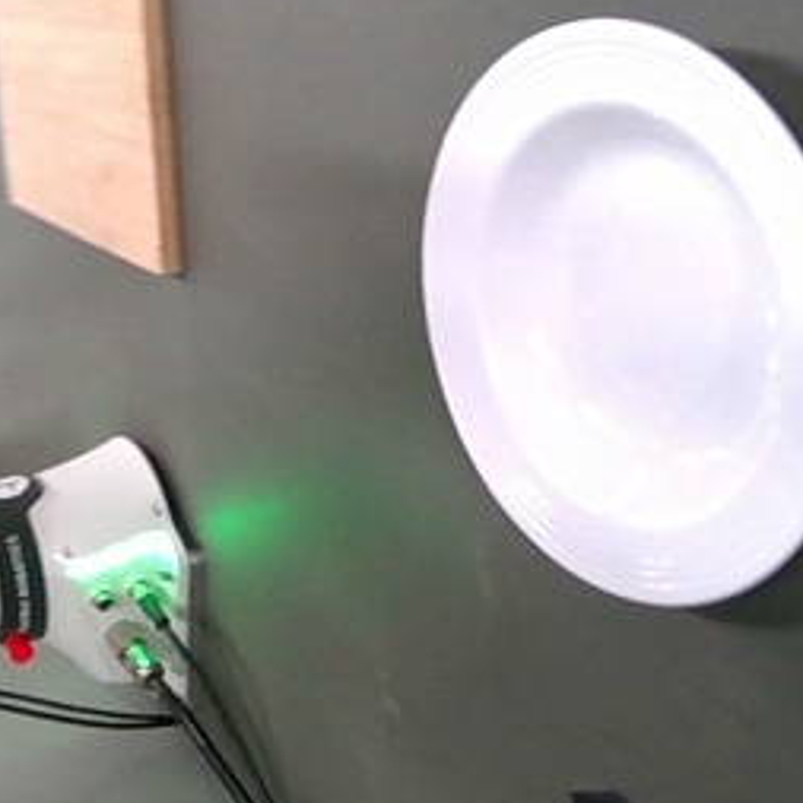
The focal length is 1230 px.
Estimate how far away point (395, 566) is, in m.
0.691
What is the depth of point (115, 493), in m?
0.968
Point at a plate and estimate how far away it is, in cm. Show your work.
Position in the image: (639, 284)
Edge pixels: (570, 27), (713, 600)
Size in the image = √((713 − 570)² + (600 − 27)²) = 591 px
Real size ≈ 21.2 cm
Depth = focal length × real size / size in the image = 1230 × 21.2 / 591 = 44.1 cm
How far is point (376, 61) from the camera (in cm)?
60.8
